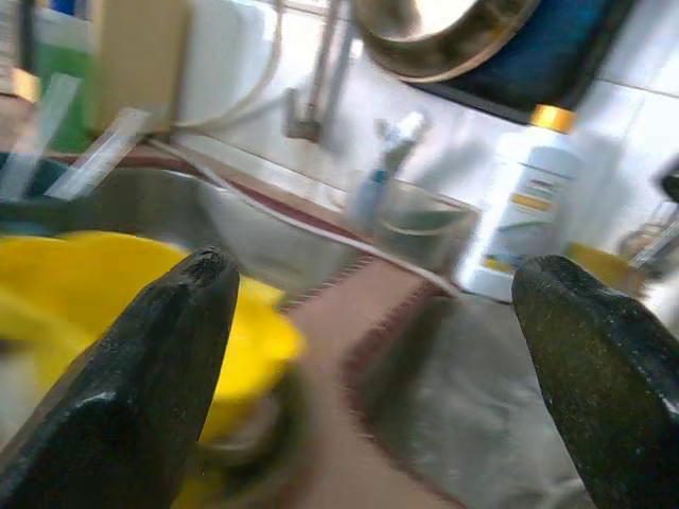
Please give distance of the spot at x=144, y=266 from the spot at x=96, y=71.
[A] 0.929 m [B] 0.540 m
B
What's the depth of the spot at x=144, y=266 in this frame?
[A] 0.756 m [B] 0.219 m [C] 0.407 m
B
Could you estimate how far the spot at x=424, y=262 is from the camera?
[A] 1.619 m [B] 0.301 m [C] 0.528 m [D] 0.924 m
C
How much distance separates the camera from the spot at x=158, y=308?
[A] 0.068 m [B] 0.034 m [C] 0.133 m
A
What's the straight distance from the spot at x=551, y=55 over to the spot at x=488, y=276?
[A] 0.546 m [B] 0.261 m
B
